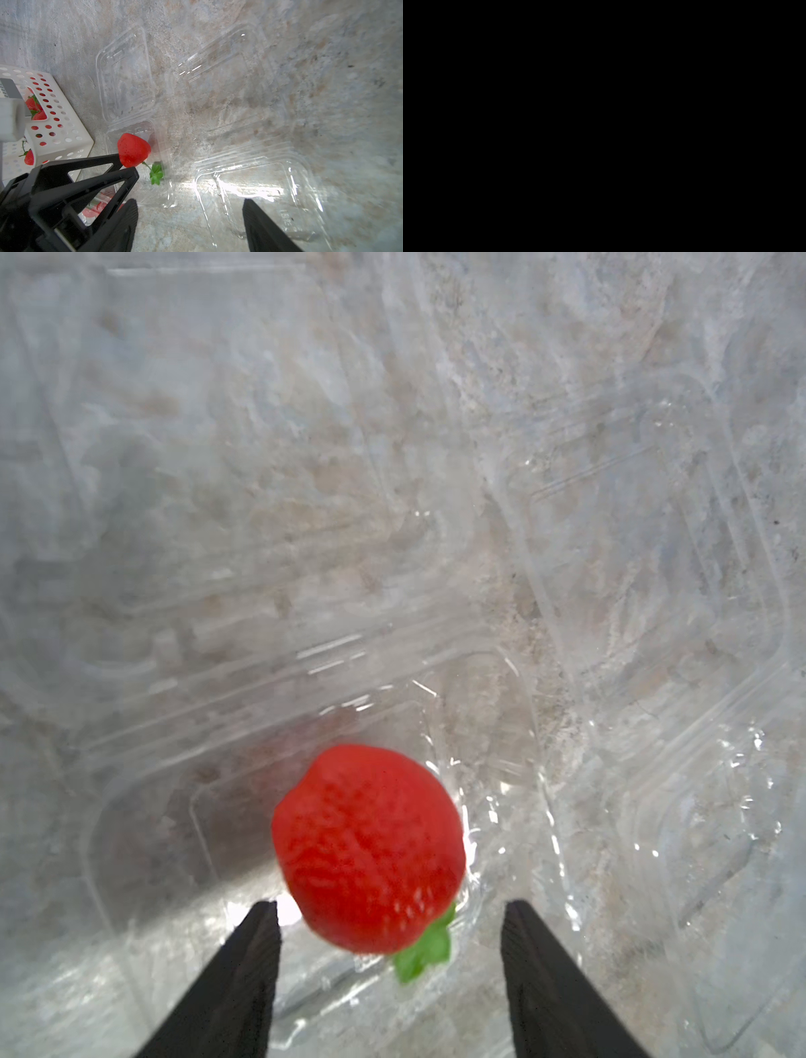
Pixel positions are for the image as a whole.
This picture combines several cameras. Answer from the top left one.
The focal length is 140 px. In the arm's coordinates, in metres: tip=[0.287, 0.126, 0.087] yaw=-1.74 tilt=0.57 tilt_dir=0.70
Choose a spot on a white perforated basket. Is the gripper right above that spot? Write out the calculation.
White perforated basket: pixel (65, 131)
Where the gripper would land: (222, 165)
Gap right in the image ≈ -0.265 m
Gap up in the image ≈ 0.025 m
Image right, in the arm's axes = (cos(yaw), sin(yaw)) = (cos(-1.74), sin(-1.74)) = (-0.168, -0.986)
Image up, in the arm's axes = (-sin(yaw), cos(yaw)) = (0.986, -0.168)
Move = gap right × image right + gap up × image up = -0.265 × (-0.168, -0.986) + 0.025 × (0.986, -0.168) = (0.069, 0.257) m
New position = tip + move = (0.287, 0.126) + (0.069, 0.257) = (0.356, 0.383) m
Length of the move = √(0.069² + 0.257²) = 0.266 m
Lined up (within 0.02 m)? 0.266 ≥ 0.02, so no
